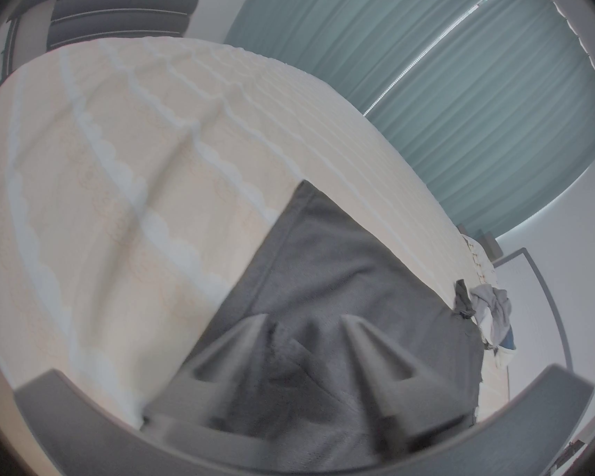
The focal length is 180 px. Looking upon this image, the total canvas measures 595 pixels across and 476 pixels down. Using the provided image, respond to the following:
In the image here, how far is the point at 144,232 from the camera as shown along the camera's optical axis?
0.089m

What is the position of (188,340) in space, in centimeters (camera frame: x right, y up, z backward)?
(-5.8, -5.5, -8.1)

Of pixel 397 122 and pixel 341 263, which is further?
pixel 397 122

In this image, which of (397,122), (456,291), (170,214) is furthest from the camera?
(397,122)

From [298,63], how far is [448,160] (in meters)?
1.452

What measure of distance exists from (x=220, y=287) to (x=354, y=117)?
83.3cm

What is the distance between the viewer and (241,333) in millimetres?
65

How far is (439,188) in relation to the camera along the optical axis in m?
1.233

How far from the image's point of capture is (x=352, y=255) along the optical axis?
176mm

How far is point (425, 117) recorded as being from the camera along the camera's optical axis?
97.8 cm

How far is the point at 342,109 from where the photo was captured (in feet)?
1.922

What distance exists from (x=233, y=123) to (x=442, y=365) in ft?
1.401

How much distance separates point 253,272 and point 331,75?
5.364 ft

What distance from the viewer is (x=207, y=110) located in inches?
6.42

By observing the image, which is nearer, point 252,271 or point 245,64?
point 252,271

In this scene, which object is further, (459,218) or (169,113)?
(459,218)

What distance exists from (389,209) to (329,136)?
187 mm

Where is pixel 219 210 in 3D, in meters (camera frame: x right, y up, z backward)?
(-0.057, 0.020, -0.127)

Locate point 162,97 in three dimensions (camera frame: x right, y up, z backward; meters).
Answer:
(-0.153, 0.155, -0.140)

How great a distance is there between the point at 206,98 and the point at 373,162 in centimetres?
39.3

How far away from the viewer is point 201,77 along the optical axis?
198mm

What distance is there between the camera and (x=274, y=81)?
1.133ft

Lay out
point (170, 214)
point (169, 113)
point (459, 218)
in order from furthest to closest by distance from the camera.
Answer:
point (459, 218) → point (169, 113) → point (170, 214)
